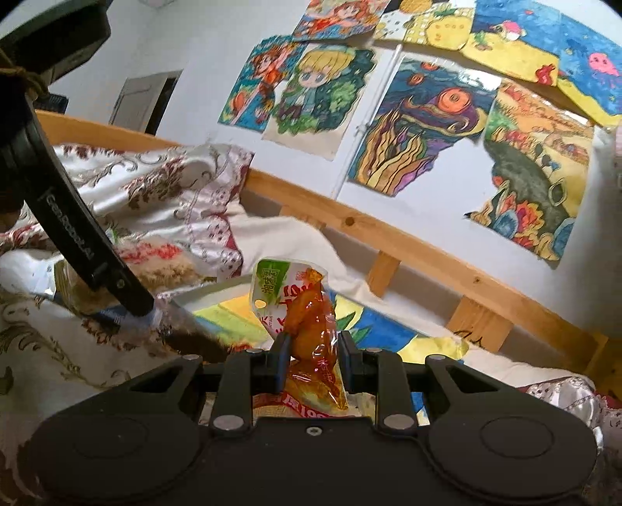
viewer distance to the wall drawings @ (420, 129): 585 millimetres
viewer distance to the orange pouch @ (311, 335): 141 millimetres
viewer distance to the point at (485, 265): 533 millimetres
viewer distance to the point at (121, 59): 1378 millimetres
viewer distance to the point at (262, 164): 805 millimetres
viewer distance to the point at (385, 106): 621 millimetres
